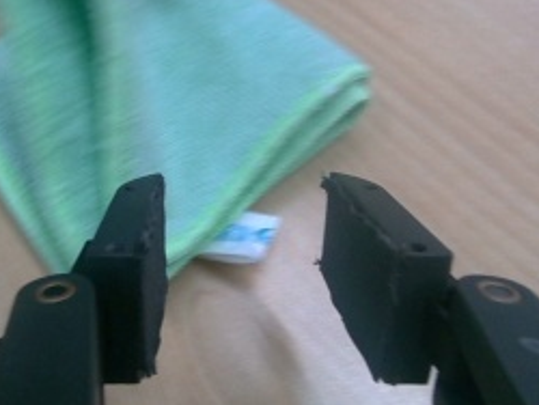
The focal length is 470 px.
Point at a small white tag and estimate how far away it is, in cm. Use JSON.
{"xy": [240, 240], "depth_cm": 15.1}
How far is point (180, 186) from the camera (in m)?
0.15
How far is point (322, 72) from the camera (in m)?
0.17
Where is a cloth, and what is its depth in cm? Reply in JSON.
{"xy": [182, 89], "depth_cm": 17.3}
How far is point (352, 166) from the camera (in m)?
0.17
